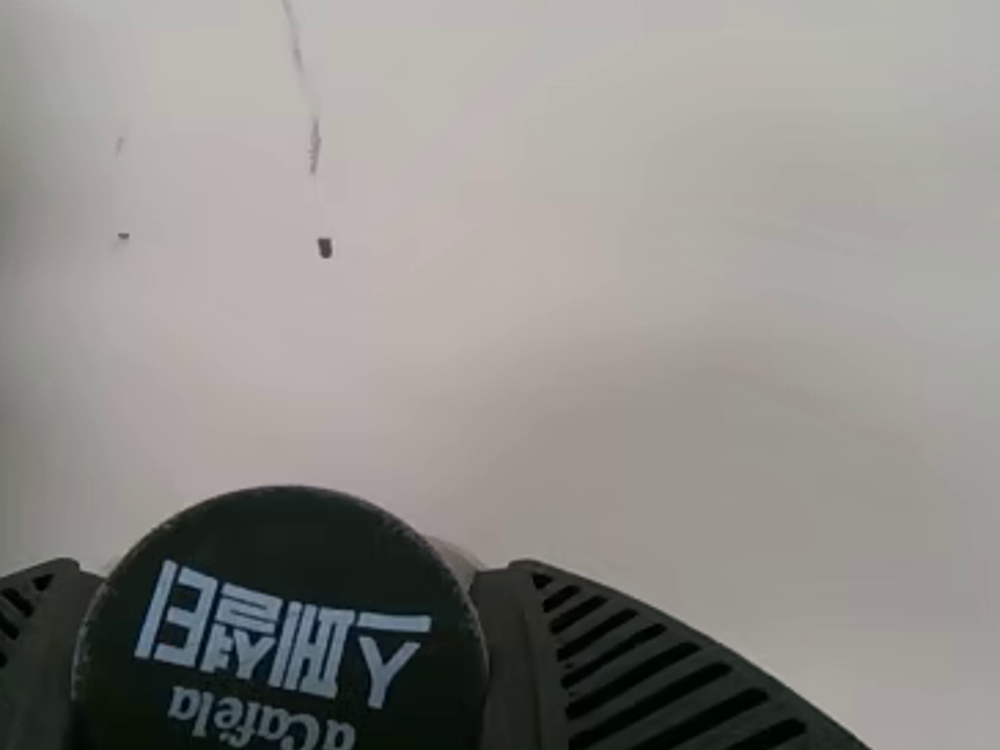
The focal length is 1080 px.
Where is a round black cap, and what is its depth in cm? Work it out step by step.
Location: (281, 660)
Endpoints: (93, 749), (480, 633)
Apparent span = √((480 − 93)² + (749 − 633)²) = 404 px
True span ≈ 3.8 cm
Distance = focal length × true span / apparent span = 1080 × 3.8 / 404 = 10.2 cm
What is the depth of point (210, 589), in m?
0.104
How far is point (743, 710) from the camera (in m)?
0.097
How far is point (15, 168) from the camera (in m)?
0.321
